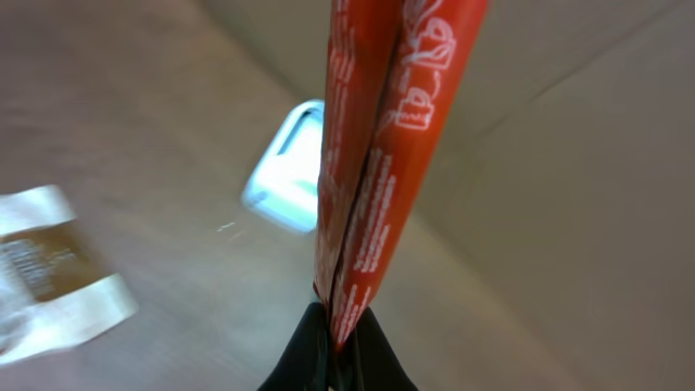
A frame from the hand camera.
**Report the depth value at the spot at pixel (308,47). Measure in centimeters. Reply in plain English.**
From the viewpoint of this photo, the spot at pixel (308,47) is 44 centimeters away.

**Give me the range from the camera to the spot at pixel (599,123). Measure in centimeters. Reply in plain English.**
Along the camera's viewing axis, the spot at pixel (599,123) is 28 centimeters out.

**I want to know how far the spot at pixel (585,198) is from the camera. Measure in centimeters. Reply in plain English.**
From where the picture was taken, the spot at pixel (585,198) is about 33 centimeters away.

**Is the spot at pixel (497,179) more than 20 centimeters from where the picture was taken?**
Yep.

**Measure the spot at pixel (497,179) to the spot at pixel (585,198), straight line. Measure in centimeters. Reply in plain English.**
As the crow flies, the spot at pixel (497,179) to the spot at pixel (585,198) is 8 centimeters.

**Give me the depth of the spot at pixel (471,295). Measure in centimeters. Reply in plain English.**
The spot at pixel (471,295) lies at roughly 48 centimeters from the camera.

